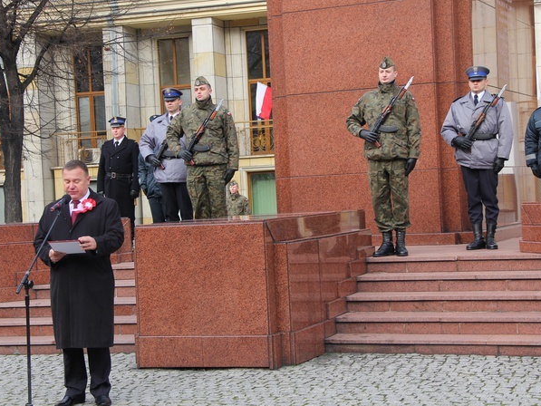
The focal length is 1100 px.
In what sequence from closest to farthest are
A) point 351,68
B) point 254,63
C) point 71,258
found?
point 71,258, point 351,68, point 254,63

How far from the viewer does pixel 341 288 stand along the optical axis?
10835 mm

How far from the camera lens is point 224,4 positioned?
3087 centimetres

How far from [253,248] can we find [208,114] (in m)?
2.95

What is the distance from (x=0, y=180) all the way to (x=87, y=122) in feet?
10.9

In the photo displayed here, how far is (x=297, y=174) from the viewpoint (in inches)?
550

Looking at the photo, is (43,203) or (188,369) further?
(43,203)

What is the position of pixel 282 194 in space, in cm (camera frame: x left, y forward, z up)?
(-15, 1427, 11)

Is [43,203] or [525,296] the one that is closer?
[525,296]

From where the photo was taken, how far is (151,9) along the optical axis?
3149cm

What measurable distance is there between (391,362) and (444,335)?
712 mm

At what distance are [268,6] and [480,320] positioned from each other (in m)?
6.15

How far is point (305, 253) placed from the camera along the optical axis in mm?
10114

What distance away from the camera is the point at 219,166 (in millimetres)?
12129

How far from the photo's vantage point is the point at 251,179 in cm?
3234

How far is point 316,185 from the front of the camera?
45.4 feet

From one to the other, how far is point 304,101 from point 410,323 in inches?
177

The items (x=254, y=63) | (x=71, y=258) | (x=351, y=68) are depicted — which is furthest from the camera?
(x=254, y=63)

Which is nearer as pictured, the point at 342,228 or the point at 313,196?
the point at 342,228

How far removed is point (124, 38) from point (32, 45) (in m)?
3.72

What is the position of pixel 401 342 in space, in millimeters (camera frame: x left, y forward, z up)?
(-1179, 9895, -1249)

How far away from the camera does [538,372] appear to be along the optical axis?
8.71m

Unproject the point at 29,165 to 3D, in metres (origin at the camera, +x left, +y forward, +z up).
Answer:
(7.35, 33.34, 1.15)
